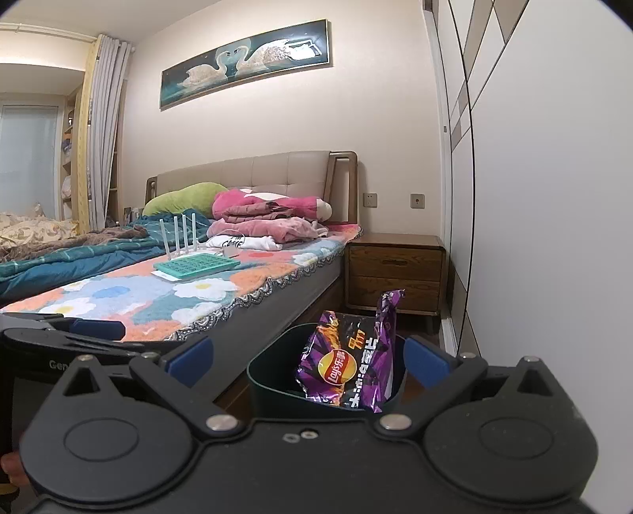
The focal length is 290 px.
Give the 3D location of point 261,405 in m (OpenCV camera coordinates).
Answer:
(-0.070, 0.186, 0.366)

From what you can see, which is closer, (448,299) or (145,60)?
(448,299)

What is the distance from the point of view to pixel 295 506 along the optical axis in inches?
1.36

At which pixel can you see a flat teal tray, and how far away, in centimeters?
(196,267), 78.7 centimeters

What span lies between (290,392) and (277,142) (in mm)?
1653

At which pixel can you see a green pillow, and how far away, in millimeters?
(186, 196), 1683 millimeters

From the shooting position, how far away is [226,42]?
1685 millimetres

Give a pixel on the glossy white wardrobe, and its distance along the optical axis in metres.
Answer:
(554,237), 0.258 metres

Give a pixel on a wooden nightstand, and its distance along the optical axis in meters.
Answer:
[396, 273], 1.342 meters

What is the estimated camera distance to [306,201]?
1392 millimetres

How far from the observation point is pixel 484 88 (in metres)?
0.48

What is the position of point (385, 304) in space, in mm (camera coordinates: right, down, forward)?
(98, 48, 391)

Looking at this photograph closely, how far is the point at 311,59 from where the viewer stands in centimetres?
154.5

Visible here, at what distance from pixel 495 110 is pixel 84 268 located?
1200 millimetres

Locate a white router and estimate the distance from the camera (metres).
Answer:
(167, 247), 0.920 metres

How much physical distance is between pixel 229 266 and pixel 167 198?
127.2 centimetres

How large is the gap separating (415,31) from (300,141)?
3.529ft

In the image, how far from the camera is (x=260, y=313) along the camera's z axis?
71.4 centimetres

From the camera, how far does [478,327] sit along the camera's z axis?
0.63m

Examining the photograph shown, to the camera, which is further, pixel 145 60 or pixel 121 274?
pixel 145 60

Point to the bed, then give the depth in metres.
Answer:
(198, 293), 0.624 metres

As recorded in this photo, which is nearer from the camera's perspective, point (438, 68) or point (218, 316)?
point (218, 316)

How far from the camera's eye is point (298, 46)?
1545 millimetres
